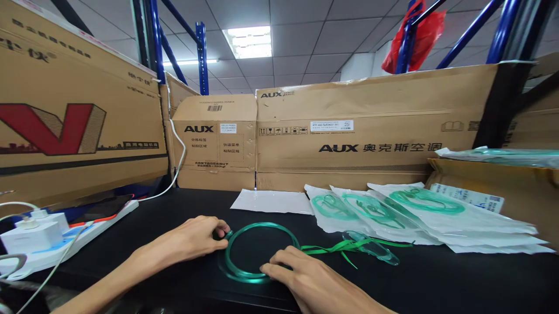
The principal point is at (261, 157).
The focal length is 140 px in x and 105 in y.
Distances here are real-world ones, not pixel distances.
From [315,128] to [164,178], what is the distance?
68.0cm

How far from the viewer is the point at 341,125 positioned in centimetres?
48.4

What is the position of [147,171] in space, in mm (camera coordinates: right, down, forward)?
(-414, 67, 501)

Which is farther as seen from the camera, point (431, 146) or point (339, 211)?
point (431, 146)

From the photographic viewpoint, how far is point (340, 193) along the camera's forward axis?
49.1 cm

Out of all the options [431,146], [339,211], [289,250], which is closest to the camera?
[289,250]

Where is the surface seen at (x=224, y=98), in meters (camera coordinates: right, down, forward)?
(-0.155, -0.330, 0.582)

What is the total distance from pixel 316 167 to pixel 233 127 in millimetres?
376

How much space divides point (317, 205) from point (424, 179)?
0.422m

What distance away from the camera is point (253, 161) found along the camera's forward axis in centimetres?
55.7

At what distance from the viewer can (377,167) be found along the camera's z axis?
49.8cm

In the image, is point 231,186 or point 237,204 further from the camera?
point 231,186

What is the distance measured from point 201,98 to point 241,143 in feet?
1.089

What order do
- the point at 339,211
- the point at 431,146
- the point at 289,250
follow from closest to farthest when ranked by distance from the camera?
1. the point at 289,250
2. the point at 339,211
3. the point at 431,146

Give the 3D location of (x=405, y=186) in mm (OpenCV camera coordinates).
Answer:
(495, 132, 472)

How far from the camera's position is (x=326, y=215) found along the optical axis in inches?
14.96

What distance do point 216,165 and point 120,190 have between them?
1.264ft

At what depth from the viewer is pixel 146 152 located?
19.68 inches

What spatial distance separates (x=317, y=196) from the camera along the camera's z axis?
484 mm

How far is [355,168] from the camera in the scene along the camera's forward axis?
50.7cm

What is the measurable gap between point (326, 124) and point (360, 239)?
0.434 metres

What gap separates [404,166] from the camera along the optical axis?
0.486m
